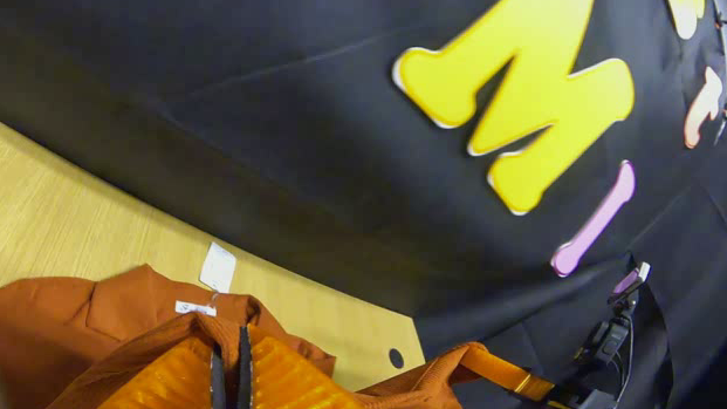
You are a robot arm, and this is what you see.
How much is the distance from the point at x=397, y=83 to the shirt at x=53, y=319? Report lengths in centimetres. 44.4 cm
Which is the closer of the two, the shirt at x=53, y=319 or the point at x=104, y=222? the shirt at x=53, y=319
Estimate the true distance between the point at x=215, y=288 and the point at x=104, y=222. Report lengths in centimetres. 17.3 cm
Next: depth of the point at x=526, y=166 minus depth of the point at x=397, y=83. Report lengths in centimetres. 11.4 cm
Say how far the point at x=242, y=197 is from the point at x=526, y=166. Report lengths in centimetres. 39.6 cm
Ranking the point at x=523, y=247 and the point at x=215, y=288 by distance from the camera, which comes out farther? the point at x=523, y=247
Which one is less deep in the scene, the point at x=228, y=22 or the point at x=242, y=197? the point at x=228, y=22
